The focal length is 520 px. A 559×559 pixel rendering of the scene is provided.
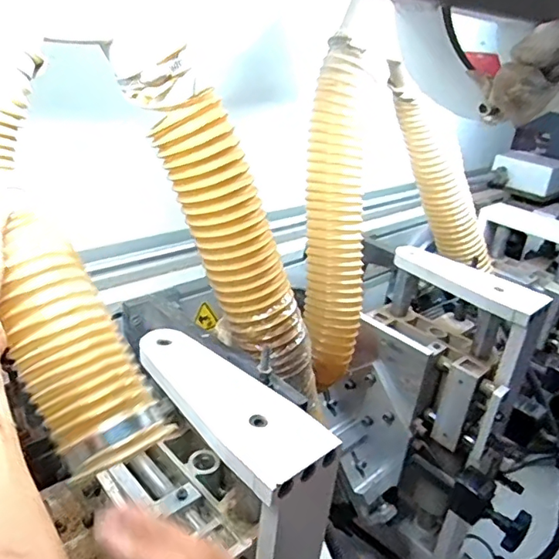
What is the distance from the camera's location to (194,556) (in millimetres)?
315

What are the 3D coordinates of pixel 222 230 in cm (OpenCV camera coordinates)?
(-6.1, -5.3, 55.4)

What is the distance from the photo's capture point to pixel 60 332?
0.40 metres

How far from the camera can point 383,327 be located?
825 mm

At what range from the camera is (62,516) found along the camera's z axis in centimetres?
56.7

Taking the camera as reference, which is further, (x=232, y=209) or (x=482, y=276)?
(x=482, y=276)

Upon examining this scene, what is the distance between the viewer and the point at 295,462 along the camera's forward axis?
40.7cm

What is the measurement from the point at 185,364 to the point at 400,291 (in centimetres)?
49.5

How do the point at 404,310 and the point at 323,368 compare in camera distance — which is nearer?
the point at 323,368

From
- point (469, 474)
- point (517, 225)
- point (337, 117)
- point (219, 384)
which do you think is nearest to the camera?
point (219, 384)

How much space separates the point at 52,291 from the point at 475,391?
0.60 meters

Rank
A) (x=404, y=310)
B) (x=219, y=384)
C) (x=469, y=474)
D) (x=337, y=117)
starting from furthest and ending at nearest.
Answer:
(x=404, y=310) > (x=469, y=474) > (x=337, y=117) > (x=219, y=384)

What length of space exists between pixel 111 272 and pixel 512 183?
1215 mm

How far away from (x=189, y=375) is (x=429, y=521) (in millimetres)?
691

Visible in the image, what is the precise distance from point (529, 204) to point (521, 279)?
1.424ft

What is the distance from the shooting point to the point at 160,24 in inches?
28.70

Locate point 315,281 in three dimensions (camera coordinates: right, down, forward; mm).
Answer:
(50, 3, 725)

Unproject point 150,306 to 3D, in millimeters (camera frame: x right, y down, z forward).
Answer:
(-171, 35, 687)

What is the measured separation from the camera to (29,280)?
390 millimetres

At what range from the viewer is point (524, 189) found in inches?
58.80

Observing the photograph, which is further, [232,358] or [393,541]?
[393,541]

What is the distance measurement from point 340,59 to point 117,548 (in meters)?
0.60

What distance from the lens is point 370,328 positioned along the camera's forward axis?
0.83 meters
